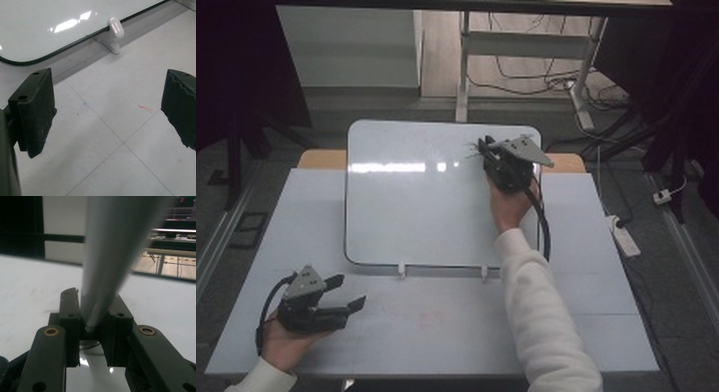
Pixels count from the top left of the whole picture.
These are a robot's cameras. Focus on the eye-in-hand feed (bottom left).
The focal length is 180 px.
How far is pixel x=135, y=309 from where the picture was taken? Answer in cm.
approx. 12.6 cm
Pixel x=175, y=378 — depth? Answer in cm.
approx. 5.4 cm
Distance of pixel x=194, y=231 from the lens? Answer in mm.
approx. 1386 mm
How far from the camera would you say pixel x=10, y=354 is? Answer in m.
approx. 0.123 m
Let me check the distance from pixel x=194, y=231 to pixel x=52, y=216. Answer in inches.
approx. 43.0 in
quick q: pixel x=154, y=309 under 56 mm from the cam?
no
